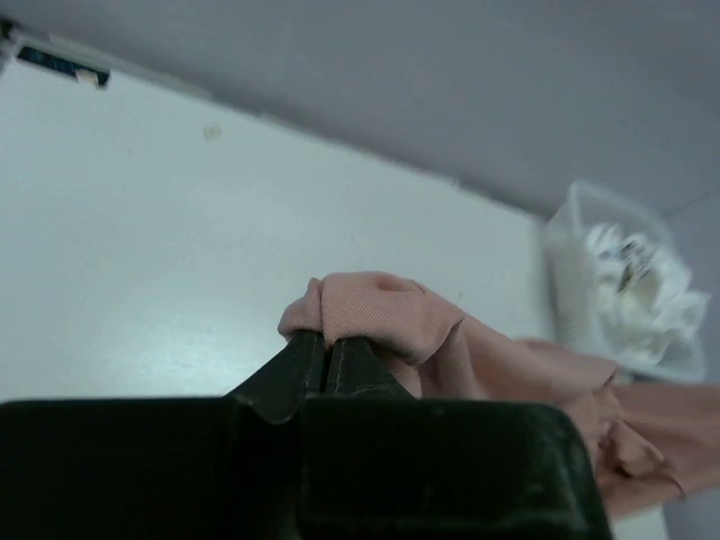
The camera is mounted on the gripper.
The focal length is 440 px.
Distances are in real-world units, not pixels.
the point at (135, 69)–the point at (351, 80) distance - 0.32 metres.
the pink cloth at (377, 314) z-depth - 0.13 metres.
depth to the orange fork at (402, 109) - Not in the image.
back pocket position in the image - Not in view.
